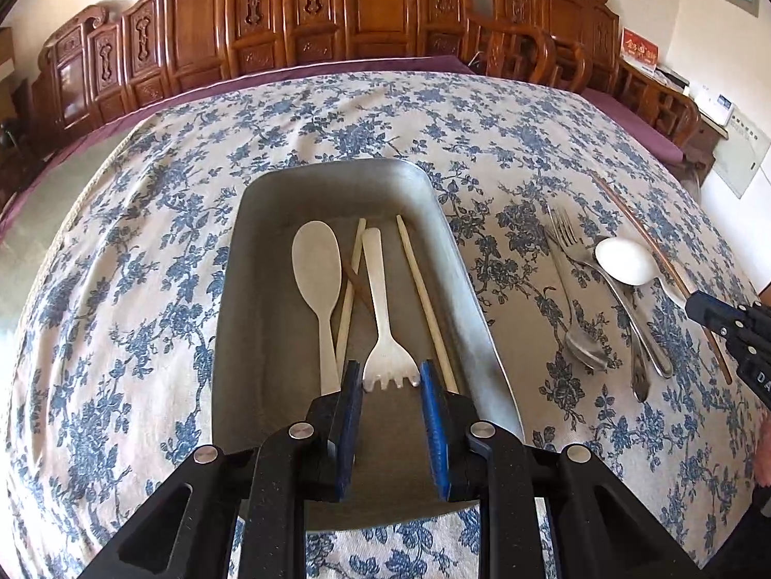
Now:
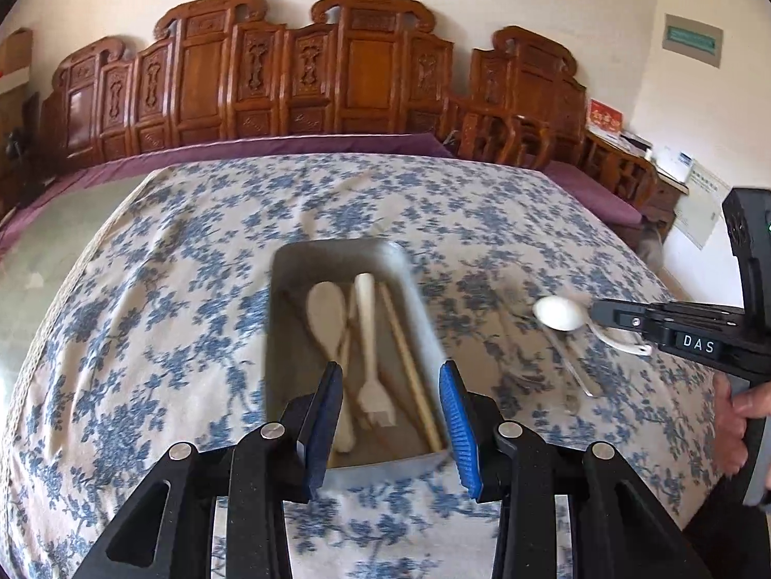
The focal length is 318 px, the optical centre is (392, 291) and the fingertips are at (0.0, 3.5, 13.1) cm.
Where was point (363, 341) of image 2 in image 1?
[371, 296]
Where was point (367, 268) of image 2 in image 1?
[378, 196]
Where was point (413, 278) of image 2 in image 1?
[441, 208]
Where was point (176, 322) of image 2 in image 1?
[144, 289]
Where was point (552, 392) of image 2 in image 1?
[620, 370]
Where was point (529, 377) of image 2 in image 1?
[592, 350]
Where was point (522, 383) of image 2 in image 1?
[584, 358]
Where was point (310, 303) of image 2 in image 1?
[297, 251]
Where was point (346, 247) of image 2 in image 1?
[350, 171]
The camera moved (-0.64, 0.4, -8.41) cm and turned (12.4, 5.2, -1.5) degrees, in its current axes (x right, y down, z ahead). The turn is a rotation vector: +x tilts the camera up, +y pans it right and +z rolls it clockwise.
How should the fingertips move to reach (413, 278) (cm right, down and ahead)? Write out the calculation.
Same point in image 1: (441, 208)
Lens distortion: small
Without the rotation = (441, 208) rotated by (-12.4, -5.2, 1.5) degrees = (412, 280)
Parallax in y = 280 − 278 = 2 px, too small to triangulate
Estimated depth ≈ 27.2 cm
Right of the camera = (x − centre x) × depth / focal length = (413 − 392) × 27.2 / 318 = 1.8 cm
Down from the camera = (y − centre y) × depth / focal length = (278 − 291) × 27.2 / 318 = -1.1 cm
From the fingertips = (right, down, depth) − fingertips = (1.8, -1.1, 27.2) − (0.0, 3.5, 13.1) = (1.8, -4.6, 14.1) cm
Would the fingertips close on that exact spot? no
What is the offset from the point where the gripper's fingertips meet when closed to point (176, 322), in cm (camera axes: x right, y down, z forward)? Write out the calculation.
Same point in image 1: (144, 289)
Lens distortion: too large to triangulate
Estimated depth ≈ 26.4 cm
Right of the camera ≈ -21.5 cm
Down from the camera ≈ 3.1 cm
From the fingertips = (right, down, depth) − fingertips = (-21.5, 3.1, 26.4) − (0.0, 3.5, 13.1) = (-21.5, -0.4, 13.3) cm
Would the fingertips close on that exact spot? no
